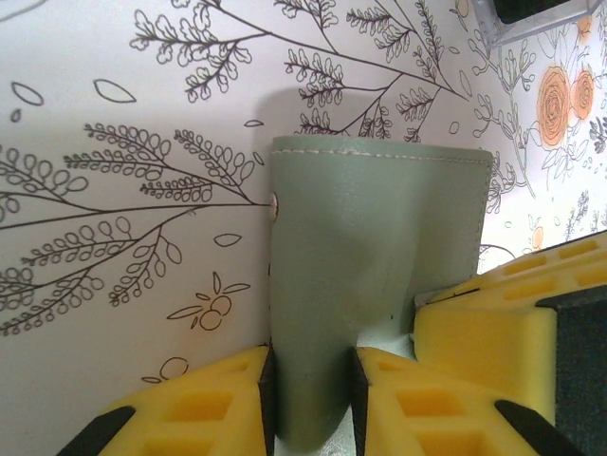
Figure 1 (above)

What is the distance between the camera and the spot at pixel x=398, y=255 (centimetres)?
9.2
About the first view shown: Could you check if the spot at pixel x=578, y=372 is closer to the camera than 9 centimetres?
Yes.
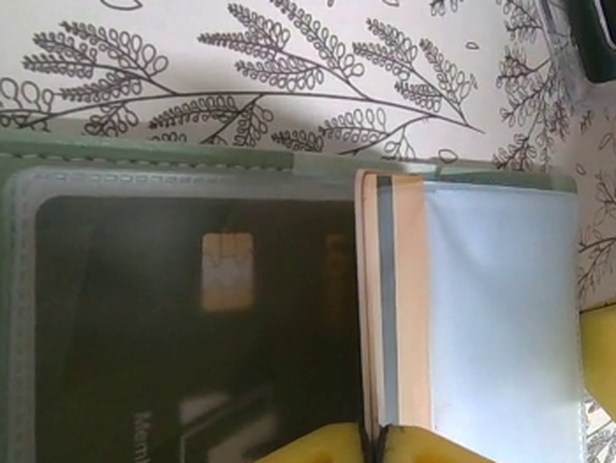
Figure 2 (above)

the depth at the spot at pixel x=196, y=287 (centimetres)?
10.1
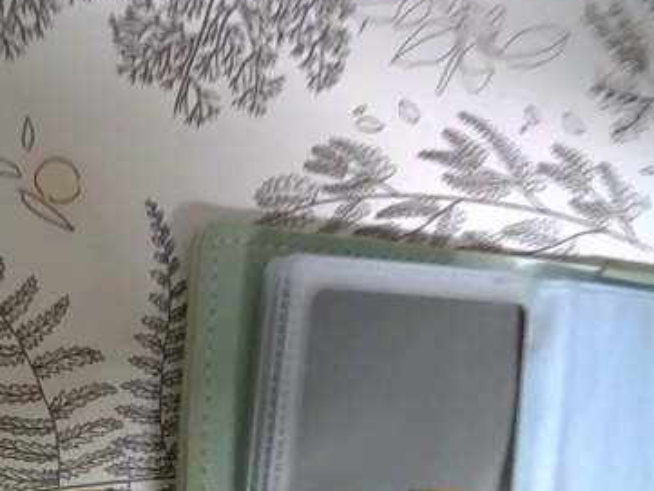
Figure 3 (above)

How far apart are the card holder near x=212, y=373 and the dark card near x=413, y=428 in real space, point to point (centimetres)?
4.1
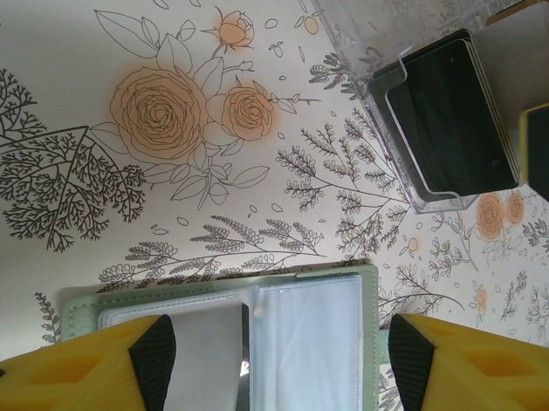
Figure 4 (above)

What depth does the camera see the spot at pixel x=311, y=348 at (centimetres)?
17.6
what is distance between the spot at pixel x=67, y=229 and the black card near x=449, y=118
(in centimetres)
19.0
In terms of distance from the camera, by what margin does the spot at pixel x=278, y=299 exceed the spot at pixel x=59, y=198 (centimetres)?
3.9
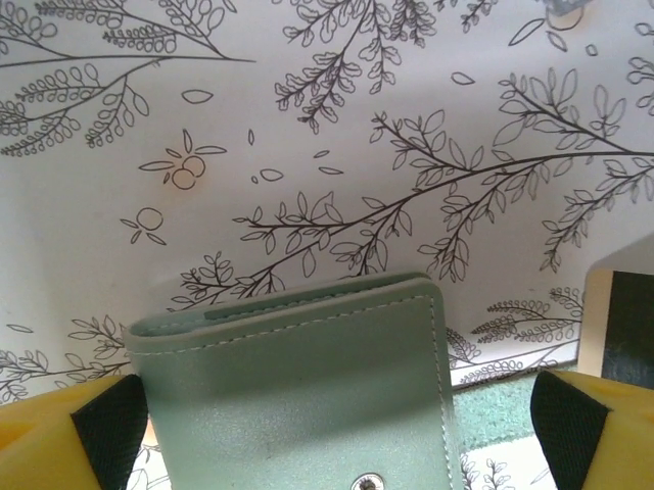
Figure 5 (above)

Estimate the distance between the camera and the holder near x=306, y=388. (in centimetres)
9.7
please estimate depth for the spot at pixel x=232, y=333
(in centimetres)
9.2
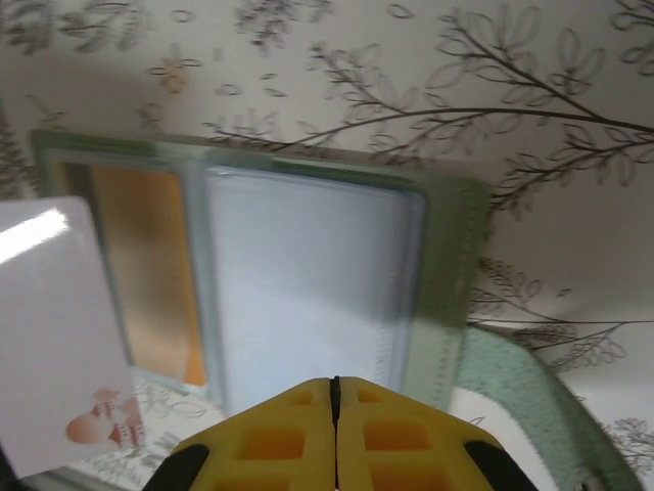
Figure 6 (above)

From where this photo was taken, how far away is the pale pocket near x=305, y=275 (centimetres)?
12.5
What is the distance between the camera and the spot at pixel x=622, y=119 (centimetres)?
8.2
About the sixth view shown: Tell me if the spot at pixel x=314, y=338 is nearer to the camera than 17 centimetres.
Yes.
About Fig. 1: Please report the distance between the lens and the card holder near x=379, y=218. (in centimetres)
8.6
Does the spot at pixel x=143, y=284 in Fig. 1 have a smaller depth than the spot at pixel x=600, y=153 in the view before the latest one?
Yes.
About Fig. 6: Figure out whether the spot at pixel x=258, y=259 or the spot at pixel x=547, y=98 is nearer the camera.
spot at pixel x=547, y=98
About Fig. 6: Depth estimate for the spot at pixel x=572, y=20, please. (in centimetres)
7.9
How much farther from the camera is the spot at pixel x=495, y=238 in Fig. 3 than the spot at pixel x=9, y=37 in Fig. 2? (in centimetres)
7.1
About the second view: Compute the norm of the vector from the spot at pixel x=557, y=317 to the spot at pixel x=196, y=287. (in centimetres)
8.2
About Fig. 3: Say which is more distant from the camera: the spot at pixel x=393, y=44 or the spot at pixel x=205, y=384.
spot at pixel x=393, y=44
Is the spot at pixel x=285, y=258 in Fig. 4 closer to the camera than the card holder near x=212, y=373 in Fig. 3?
No.
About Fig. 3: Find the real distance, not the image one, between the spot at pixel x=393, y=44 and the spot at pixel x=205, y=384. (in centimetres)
7.7
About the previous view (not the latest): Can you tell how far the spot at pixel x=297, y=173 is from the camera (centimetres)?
9.5
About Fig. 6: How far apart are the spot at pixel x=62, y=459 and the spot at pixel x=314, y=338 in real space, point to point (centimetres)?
8.3
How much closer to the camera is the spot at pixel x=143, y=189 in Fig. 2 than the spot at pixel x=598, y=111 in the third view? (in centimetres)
8.0
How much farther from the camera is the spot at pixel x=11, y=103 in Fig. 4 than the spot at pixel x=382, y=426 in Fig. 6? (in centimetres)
4.8
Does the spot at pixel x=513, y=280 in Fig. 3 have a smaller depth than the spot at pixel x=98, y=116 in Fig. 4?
No.
